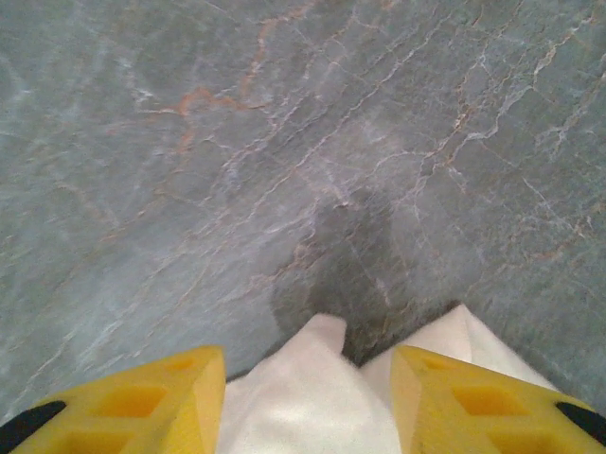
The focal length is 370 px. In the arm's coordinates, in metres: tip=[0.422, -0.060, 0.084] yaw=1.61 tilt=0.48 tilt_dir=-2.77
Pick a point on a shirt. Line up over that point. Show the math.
Shirt: pixel (294, 416)
Going straight down, the gripper lands at: (333, 307)
Error right in the image ≈ -0.011 m
Error up in the image ≈ -0.032 m
Image right, in the arm's axes = (cos(yaw), sin(yaw)) = (cos(1.61), sin(1.61)) = (-0.039, 0.999)
Image up, in the arm's axes = (-sin(yaw), cos(yaw)) = (-0.999, -0.039)
Move = error right × image right + error up × image up = -0.011 × (-0.039, 0.999) + (-0.032) × (-0.999, -0.039) = (0.032, -0.010) m
Target = tip + move = (0.422, -0.060) + (0.032, -0.010) = (0.454, -0.070) m
Length of the move = √(0.032² + (-0.010)²) = 0.034 m
Lined up before the move (within 0.02 m)? 0.034 ≥ 0.02, so no
